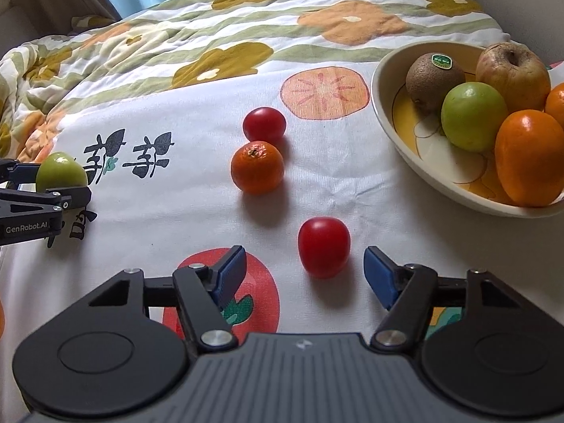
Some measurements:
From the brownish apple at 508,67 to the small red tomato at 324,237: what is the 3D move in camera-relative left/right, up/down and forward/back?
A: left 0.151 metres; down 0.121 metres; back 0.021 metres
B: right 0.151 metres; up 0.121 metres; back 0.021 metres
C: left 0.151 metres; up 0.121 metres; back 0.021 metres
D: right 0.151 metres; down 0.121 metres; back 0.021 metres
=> A
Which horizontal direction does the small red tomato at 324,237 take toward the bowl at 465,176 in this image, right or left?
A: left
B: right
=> B
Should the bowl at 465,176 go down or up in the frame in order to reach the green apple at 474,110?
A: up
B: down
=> A
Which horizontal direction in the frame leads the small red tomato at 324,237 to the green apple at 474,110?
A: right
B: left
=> A
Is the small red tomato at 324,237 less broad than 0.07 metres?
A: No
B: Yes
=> B
